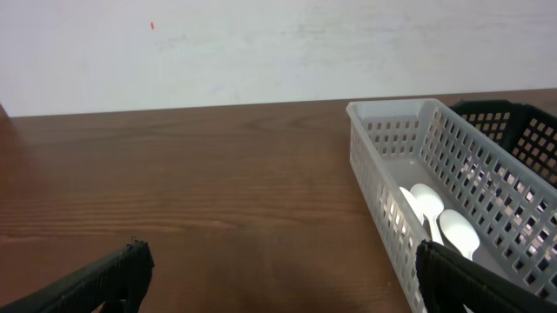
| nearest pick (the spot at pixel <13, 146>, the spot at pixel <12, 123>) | spot at pixel <13, 146> |
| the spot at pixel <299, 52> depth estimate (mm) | 549 |
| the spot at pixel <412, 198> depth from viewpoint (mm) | 341 |
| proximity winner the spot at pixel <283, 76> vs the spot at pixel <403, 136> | spot at pixel <403, 136> |
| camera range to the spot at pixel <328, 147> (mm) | 459 |
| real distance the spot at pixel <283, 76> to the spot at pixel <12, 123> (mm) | 564 |
